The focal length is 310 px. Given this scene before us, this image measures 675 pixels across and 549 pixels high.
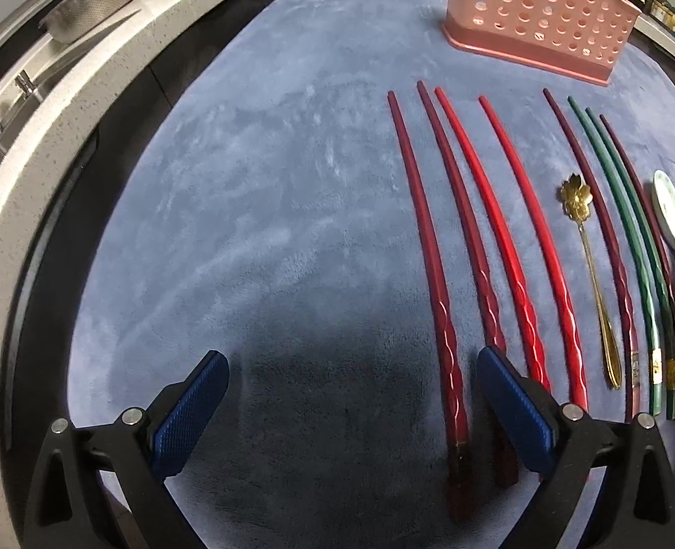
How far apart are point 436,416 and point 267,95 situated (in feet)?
0.736

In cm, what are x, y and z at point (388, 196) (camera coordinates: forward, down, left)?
(14.9, -3.9, -2.5)

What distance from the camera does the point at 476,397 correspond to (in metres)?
0.112

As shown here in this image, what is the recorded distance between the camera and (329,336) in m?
0.129

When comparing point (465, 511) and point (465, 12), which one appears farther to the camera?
point (465, 12)

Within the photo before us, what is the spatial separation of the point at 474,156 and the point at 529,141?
0.158 ft

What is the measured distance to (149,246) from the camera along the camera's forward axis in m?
0.157

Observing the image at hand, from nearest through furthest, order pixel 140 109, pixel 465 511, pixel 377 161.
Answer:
pixel 465 511, pixel 377 161, pixel 140 109

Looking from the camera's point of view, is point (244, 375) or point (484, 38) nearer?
point (244, 375)

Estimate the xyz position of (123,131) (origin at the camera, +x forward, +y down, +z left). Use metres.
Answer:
(0.223, -0.137, 0.214)

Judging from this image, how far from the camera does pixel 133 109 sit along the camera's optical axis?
0.742 ft

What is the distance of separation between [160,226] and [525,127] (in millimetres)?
242

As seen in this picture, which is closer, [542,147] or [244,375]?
[244,375]

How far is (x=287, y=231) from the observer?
14.8cm

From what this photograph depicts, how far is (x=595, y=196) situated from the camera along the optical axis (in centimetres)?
13.3

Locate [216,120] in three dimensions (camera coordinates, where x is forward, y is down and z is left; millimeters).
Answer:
(189, -110, 89)

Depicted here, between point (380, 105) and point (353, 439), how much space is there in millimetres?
187

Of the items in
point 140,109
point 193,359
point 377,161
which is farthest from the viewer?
point 140,109

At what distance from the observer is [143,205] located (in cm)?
17.0

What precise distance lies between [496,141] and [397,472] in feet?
0.608

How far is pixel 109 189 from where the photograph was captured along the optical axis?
222mm

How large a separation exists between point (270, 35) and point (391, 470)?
354 mm

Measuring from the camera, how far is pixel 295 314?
0.438 ft
